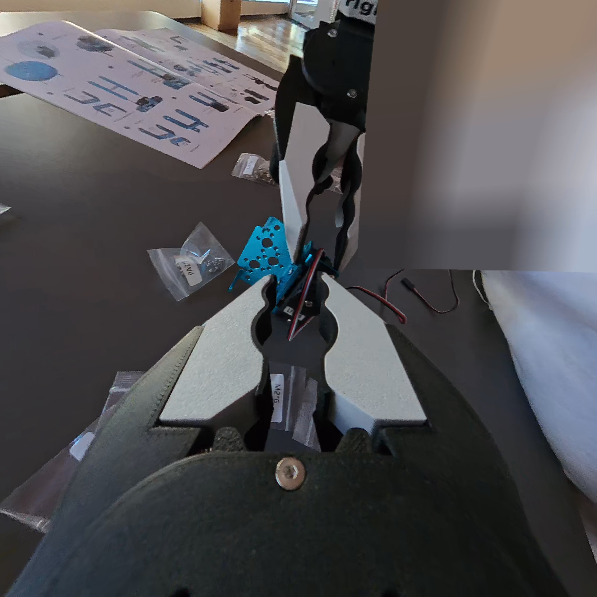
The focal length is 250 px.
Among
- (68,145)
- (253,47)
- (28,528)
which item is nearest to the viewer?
(28,528)

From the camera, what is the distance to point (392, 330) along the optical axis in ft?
0.301

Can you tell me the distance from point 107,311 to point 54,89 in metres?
0.304

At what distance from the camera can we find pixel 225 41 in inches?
166.08

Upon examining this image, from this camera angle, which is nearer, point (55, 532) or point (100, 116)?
point (55, 532)

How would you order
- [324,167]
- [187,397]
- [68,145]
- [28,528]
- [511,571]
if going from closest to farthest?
[511,571] → [187,397] → [28,528] → [324,167] → [68,145]

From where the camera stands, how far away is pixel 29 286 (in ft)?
0.508

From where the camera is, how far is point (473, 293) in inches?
11.82

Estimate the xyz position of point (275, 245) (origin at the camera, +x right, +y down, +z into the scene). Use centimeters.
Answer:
(-1.6, -3.7, 17.5)

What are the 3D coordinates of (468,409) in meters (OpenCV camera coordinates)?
(0.045, 0.029, 0.066)

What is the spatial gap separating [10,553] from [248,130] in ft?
1.436

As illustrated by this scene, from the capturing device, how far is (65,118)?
0.256 meters

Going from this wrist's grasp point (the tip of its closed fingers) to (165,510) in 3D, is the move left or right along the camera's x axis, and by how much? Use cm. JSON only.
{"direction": "left", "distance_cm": 2.3}

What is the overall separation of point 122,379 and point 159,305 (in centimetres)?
5.2

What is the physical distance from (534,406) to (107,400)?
12.50 inches

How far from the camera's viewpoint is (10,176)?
0.197 m

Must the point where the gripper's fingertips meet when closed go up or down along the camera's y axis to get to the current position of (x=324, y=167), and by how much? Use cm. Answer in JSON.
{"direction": "up", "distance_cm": 9.2}

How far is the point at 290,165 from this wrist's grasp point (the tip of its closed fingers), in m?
0.069

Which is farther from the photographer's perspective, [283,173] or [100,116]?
[100,116]

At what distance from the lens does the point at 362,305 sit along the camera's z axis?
105mm

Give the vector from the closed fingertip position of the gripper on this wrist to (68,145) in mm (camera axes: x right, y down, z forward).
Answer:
(-216, -129, 83)

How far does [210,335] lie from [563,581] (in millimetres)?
254

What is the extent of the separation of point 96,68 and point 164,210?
26.7 centimetres

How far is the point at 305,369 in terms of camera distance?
0.585 ft

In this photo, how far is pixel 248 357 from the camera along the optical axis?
8.1cm

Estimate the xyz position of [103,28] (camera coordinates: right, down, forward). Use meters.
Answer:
(-0.324, -0.448, 0.415)

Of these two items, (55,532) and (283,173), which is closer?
(55,532)
